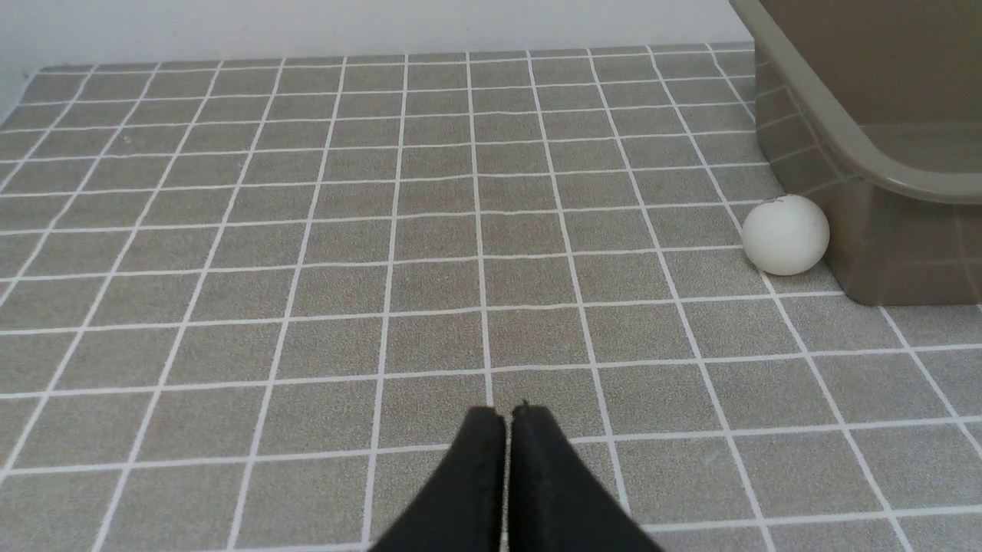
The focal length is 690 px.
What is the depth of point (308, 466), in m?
0.28
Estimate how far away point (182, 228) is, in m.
0.39
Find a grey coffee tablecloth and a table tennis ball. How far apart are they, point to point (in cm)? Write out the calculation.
Grey coffee tablecloth: at (430, 230), depth ≈ 38.6 cm
Table tennis ball: at (785, 235), depth ≈ 35.0 cm
Gap across the image ≈ 18.2 cm
Depth gap = 38.6 − 35.0 = 3.6 cm
Straight-line distance = √(gap across the image² + depth gap²) = √(18.2² + 3.6²) = 18.6 cm
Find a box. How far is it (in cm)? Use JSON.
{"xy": [844, 146], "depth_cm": 29.5}
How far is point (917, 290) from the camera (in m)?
0.34
